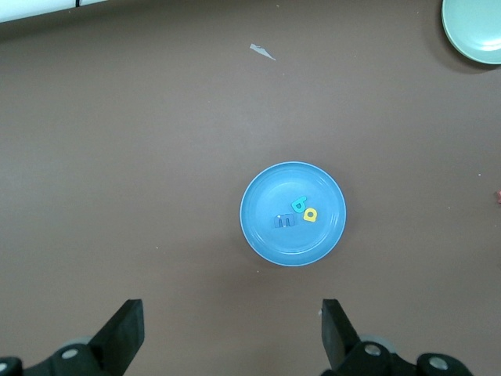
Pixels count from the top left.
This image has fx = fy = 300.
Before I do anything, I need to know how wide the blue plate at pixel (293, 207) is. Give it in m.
0.195
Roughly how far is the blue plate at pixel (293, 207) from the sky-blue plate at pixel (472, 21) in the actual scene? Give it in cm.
46.9
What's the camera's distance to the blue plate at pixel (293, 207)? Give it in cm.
57.9
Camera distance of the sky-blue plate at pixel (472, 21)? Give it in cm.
54.7
